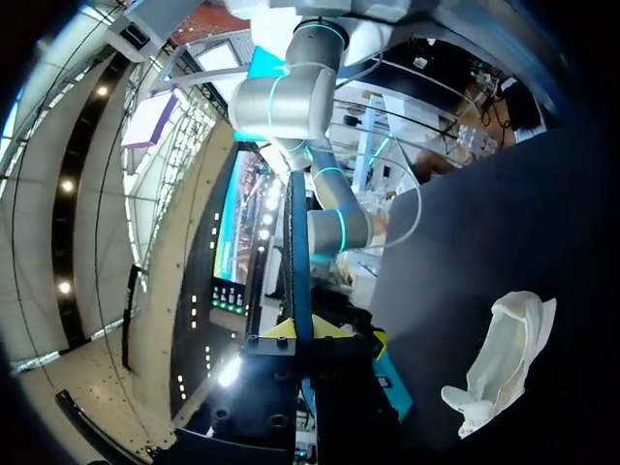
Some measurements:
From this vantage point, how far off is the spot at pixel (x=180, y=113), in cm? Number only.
372.2
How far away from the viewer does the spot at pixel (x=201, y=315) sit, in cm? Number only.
553.4
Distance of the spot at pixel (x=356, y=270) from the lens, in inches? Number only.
107.8
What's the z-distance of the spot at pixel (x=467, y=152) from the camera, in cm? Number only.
121.5
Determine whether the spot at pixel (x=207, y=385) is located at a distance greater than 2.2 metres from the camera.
Yep
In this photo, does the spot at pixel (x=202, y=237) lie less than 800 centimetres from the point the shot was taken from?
Yep
